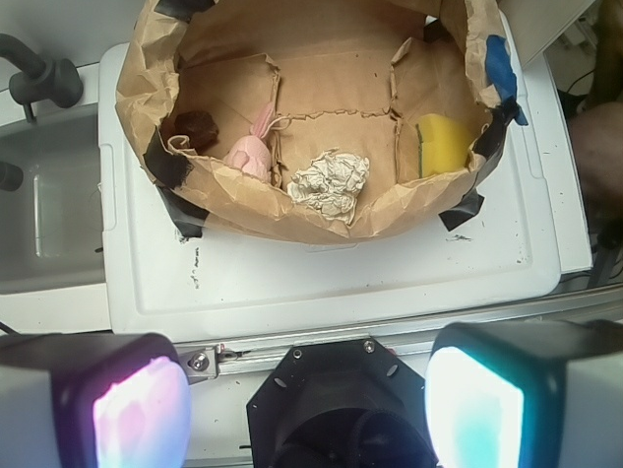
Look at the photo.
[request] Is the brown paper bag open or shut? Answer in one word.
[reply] Open
[request] Tell me the distance between the camera and the metal rail at (392, 339).
[reply] around 11.1 inches
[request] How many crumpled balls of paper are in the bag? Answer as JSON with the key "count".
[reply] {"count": 1}
[request] The spot at pixel (13, 33) nearer to the lens than the spot at pixel (238, 206)?
[reply] no
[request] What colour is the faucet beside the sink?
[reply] Dark grey or black
[request] distance from camera to the spot at pixel (301, 333)?
[reply] around 11.2 inches
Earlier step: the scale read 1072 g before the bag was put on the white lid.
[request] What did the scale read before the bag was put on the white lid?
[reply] 1072 g
[request] What's the as-the-crow-flies distance from the metal rail at (392, 339) to the spot at pixel (575, 171)?
[reply] around 9.3 inches
